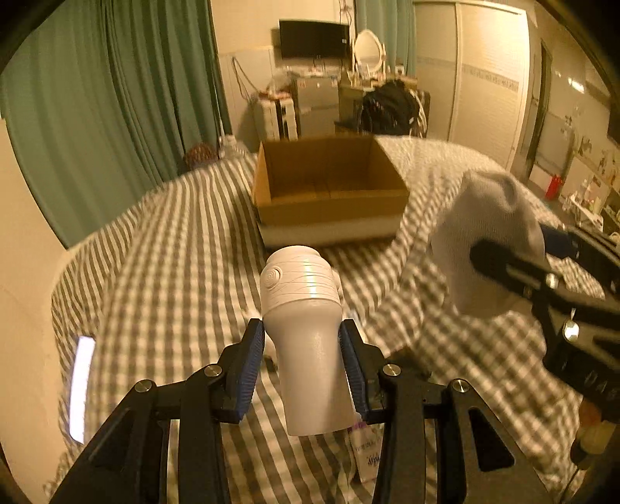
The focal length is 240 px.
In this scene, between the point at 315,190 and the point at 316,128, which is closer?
the point at 315,190

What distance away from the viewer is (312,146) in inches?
15.74

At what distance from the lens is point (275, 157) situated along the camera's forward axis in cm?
41.1

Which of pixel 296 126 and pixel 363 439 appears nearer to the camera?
pixel 363 439

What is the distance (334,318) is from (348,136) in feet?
1.29

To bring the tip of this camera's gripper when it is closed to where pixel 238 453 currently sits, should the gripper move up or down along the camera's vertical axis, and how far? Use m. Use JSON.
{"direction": "down", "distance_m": 0.118}

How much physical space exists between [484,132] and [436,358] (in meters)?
2.59

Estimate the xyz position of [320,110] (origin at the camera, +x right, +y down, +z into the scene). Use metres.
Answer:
(0.163, -1.312, 1.718)

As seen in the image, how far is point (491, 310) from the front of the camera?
88mm

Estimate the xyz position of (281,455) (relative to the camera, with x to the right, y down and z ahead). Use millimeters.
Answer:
(-16, 160, 153)

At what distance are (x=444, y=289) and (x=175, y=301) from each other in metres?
0.32

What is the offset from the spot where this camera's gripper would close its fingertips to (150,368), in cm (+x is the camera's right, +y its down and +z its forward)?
(-13.9, 6.1, 4.3)

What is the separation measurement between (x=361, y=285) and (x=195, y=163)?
2078 mm

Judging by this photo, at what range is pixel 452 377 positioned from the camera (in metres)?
0.17

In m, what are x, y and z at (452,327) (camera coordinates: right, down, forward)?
(0.160, 0.066, 0.211)

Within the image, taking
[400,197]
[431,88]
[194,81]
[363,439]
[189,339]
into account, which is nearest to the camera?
[363,439]

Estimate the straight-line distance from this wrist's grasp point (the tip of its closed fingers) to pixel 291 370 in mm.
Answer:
39

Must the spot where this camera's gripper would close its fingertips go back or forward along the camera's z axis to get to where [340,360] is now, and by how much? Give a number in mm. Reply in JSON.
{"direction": "back", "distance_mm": 33}

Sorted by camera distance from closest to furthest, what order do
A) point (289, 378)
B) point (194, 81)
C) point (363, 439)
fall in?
point (289, 378) < point (363, 439) < point (194, 81)

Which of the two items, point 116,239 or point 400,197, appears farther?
point 116,239

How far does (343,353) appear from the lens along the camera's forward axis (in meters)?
0.10

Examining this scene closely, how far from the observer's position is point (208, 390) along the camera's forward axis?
0.208 ft

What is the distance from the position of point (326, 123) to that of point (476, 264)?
6.999ft

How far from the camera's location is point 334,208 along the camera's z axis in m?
0.30

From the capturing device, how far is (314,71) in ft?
5.46

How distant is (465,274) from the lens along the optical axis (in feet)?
0.30

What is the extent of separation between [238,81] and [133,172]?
1.19 m
